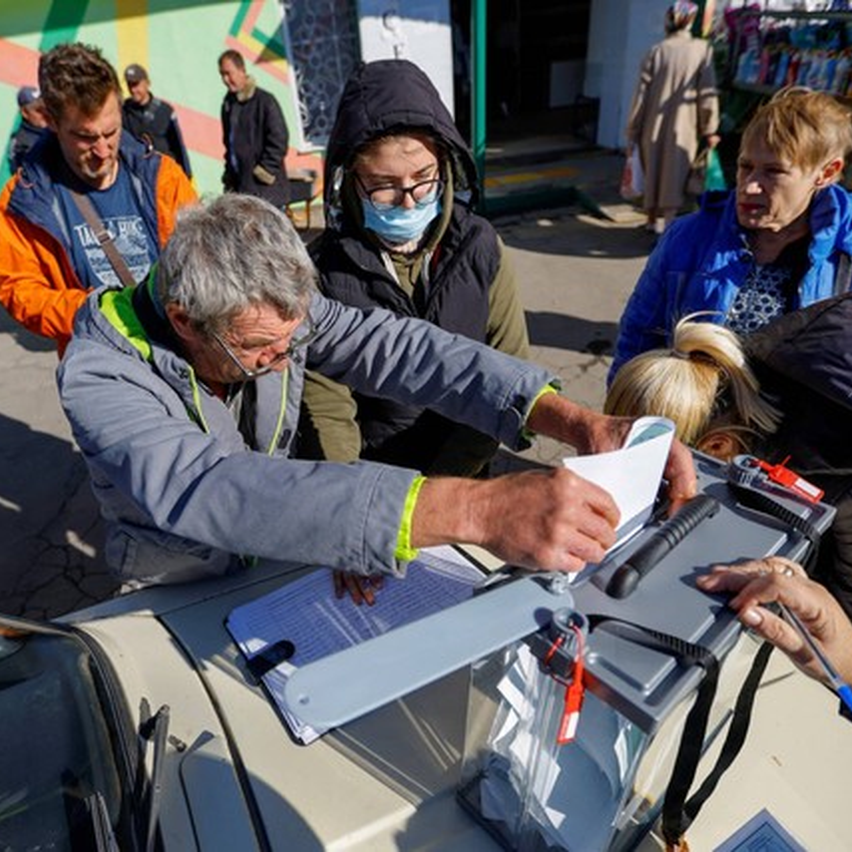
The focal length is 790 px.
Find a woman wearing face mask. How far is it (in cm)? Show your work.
Location: (408, 264)
Edge pixels: (400, 60), (416, 467)
Apparent span = √((416 − 400)² + (467 − 60)²) = 407 px
True span ≈ 76.8 cm
Depth = focal length × true span / apparent span = 790 × 76.8 / 407 = 149.1 cm
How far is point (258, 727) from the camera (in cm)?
96.5
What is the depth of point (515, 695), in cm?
73.0
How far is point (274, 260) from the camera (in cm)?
101.0
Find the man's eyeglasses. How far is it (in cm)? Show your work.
Location: (276, 358)
Edge pixels: (232, 362), (314, 338)
Apparent span = √((314 − 232)² + (362 − 338)²) = 85 px
True span ≈ 12.7 cm
Depth = focal length × true span / apparent span = 790 × 12.7 / 85 = 118.0 cm
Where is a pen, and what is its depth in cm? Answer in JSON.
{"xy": [825, 665], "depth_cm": 72.3}
